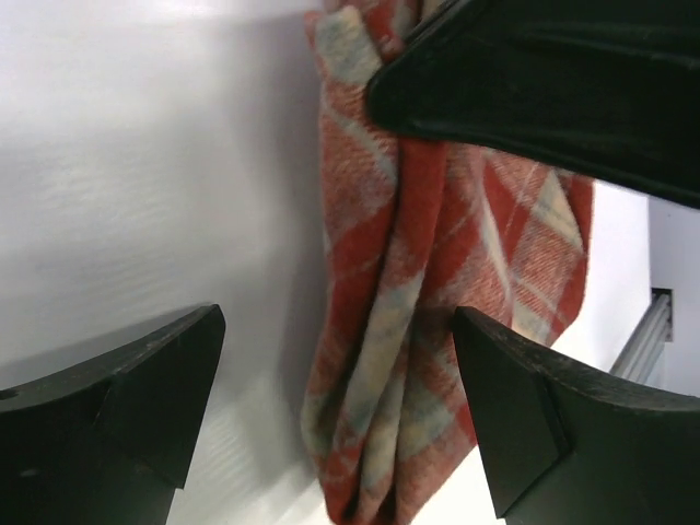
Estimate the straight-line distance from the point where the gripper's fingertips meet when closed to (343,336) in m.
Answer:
0.018

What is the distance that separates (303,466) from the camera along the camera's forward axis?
18.4cm

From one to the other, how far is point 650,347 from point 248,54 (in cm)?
67.9

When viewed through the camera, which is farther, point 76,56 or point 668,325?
point 668,325

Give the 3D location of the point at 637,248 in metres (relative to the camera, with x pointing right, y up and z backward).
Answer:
(0.371, 0.026, -0.554)

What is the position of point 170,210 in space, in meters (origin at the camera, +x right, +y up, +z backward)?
(-0.060, 0.019, -0.139)

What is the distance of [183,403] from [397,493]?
0.086m

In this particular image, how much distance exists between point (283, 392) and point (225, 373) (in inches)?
1.12

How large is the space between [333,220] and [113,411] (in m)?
0.069

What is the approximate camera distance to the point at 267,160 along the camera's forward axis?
0.163 m

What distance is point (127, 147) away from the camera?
5.08 inches

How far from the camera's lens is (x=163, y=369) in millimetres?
107

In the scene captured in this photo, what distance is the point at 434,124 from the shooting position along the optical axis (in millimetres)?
92

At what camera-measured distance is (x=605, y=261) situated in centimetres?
46.0

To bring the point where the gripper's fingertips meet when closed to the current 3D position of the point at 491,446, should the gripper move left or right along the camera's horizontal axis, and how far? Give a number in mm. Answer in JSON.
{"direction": "right", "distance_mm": 43}

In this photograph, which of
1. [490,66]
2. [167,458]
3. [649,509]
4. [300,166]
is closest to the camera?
[649,509]

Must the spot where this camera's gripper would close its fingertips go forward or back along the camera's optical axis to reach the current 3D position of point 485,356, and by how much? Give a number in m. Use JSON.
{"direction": "back", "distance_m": 0.031}

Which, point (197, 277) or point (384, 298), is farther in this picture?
point (197, 277)

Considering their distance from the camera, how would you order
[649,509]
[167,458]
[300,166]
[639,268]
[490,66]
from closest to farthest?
[649,509]
[490,66]
[167,458]
[300,166]
[639,268]

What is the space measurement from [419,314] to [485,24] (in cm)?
8.2

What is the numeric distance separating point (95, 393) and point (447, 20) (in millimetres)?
97

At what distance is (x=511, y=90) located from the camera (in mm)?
81

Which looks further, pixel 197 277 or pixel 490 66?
pixel 197 277

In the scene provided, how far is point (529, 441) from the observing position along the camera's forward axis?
0.292ft

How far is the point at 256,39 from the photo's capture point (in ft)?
0.514

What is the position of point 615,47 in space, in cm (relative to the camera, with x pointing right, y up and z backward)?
(4.3, 3.6, -6.9)

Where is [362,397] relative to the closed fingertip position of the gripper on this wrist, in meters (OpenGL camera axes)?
(0.009, -0.023, 0.019)
